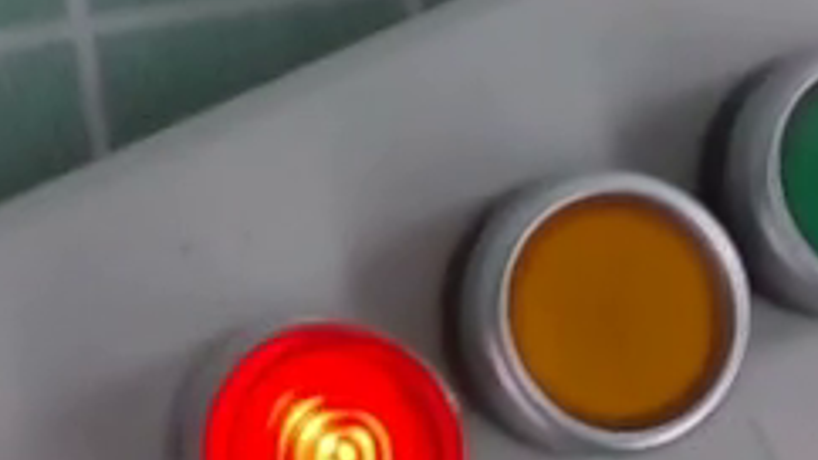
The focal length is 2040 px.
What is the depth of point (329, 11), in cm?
27.4
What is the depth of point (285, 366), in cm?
18.5
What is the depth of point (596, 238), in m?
0.198
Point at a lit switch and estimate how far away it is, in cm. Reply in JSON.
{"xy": [322, 451], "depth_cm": 18.4}
